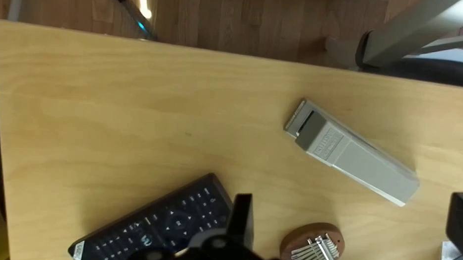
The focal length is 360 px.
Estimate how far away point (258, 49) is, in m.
1.041
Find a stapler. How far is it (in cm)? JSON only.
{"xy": [363, 156], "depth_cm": 31.5}
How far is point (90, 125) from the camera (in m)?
0.345
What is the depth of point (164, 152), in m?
0.356
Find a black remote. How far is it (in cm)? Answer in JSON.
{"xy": [157, 231], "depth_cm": 35.1}
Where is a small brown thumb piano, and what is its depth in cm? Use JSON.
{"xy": [314, 250], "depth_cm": 37.4}
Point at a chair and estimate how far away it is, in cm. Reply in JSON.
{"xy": [410, 39], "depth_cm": 44.7}
